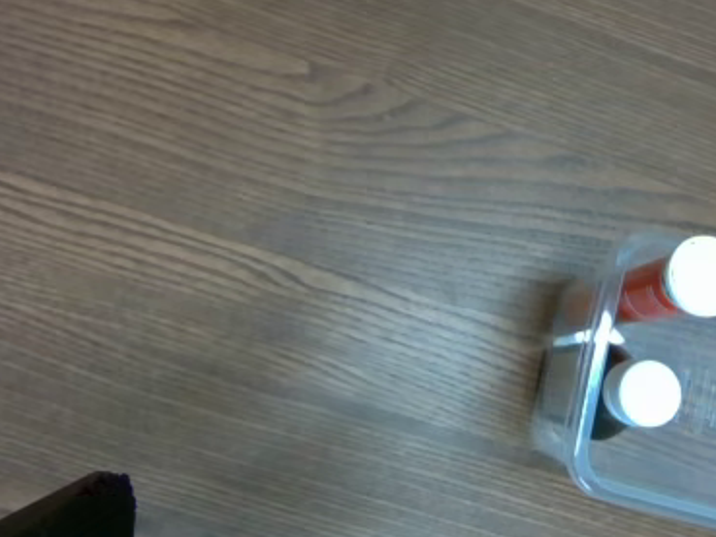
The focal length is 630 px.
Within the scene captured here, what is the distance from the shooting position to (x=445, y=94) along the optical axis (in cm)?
40.5

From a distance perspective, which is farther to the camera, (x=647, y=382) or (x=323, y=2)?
(x=323, y=2)

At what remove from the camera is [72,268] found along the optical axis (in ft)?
1.23

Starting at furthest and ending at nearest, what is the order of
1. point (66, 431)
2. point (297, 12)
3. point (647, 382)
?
point (297, 12) → point (66, 431) → point (647, 382)

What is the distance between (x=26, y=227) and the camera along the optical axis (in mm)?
378

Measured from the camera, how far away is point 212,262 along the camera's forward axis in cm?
38.0

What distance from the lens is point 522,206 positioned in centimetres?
39.6

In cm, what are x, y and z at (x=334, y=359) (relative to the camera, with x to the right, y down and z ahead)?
(-1.3, 5.4, 37.5)

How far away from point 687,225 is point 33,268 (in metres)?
0.40

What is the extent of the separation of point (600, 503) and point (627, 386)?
14.1 cm

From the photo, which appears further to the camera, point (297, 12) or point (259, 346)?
point (297, 12)

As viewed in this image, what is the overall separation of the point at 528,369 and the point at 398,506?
11.3 cm

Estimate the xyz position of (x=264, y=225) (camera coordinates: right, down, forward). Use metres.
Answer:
(-0.054, -0.025, 0.385)

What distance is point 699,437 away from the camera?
1.241ft

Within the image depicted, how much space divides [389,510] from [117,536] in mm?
290

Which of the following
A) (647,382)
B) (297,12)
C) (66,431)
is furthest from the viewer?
(297,12)

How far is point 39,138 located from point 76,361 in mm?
131

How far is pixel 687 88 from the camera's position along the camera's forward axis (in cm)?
41.6

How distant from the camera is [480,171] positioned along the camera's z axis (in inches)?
15.67

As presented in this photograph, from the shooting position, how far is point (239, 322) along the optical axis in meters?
0.38

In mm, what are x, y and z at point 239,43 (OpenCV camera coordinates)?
(-72, -138, 402)

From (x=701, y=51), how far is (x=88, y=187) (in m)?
0.41
